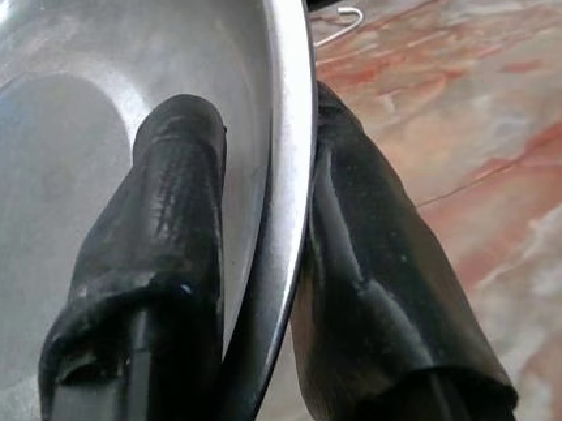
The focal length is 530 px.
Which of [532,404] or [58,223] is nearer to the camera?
[58,223]

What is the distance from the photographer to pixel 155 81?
4.95 inches

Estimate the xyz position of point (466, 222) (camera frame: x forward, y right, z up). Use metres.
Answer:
(0.277, 0.093, -0.005)

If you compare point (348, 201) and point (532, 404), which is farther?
point (532, 404)

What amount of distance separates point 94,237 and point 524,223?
24.2 cm

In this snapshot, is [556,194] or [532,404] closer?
[532,404]

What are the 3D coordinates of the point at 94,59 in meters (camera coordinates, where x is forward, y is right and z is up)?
(0.141, -0.052, 0.043)

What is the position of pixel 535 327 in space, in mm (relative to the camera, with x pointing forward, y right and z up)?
(213, 96, -44)

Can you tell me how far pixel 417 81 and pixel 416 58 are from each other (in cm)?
5.6

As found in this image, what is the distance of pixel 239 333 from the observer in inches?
2.57

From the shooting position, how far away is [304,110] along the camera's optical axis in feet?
0.230

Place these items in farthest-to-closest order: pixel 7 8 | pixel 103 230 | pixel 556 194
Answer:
1. pixel 556 194
2. pixel 7 8
3. pixel 103 230

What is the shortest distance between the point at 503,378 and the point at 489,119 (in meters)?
0.311

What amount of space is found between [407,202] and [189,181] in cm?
2.8

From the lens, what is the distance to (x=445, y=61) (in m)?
0.454

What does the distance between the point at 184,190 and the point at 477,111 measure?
342 mm

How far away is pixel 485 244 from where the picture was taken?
259 mm

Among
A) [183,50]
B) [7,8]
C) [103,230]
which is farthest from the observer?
[7,8]

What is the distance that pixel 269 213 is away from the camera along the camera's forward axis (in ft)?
0.220

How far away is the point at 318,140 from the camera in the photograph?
7.3 cm

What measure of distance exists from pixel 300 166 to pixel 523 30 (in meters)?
0.457

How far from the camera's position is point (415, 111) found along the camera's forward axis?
1.306 feet

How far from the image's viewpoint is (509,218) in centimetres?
26.9
